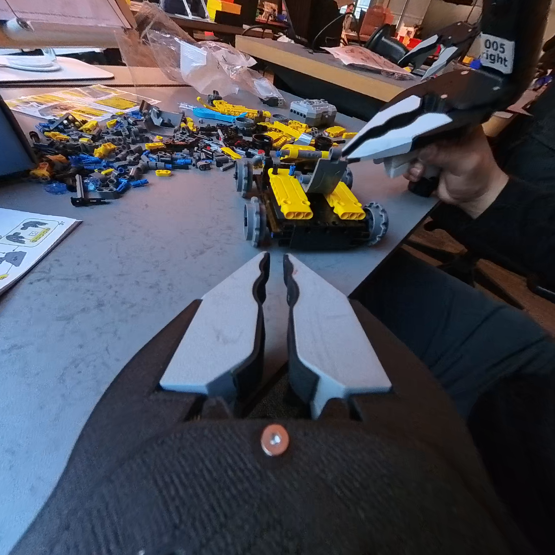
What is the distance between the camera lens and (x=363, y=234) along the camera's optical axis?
206 millimetres

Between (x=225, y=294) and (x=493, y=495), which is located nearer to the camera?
(x=493, y=495)

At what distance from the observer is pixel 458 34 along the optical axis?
0.601 metres

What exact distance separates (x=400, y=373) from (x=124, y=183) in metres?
0.274

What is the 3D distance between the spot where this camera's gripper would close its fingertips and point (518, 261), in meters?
0.356

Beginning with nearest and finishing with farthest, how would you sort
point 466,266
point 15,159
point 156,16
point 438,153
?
point 15,159, point 438,153, point 156,16, point 466,266

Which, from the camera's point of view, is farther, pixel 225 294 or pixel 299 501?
pixel 225 294

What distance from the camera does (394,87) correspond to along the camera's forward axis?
501 millimetres

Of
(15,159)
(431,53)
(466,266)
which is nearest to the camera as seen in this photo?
(15,159)

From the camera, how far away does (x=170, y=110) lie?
1.334ft

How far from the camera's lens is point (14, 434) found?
100 millimetres

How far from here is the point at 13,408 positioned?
106 millimetres

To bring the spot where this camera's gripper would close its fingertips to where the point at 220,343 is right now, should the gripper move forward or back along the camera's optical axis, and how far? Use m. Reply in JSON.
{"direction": "back", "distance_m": 0.076}

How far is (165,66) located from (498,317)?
680 mm

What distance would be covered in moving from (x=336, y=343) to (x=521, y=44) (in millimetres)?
322

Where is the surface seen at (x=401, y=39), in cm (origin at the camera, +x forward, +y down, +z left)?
(373.0, -381.8, -197.9)

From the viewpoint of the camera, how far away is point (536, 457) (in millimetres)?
172

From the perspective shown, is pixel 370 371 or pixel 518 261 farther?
pixel 518 261

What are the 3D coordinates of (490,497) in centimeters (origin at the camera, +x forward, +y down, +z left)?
(4.5, 4.3, -4.1)

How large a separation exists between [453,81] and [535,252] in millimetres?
226

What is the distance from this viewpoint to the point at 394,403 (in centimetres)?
6.0

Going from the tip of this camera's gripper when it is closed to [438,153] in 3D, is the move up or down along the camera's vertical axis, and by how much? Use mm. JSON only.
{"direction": "up", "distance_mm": 126}

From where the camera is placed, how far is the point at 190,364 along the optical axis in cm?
7.0

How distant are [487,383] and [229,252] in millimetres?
313

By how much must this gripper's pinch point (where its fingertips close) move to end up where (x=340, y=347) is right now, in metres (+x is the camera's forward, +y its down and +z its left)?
(-0.077, 0.038, -0.021)

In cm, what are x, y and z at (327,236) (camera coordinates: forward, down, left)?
(19.7, -3.5, -4.3)

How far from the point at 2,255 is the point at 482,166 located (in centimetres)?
45.3
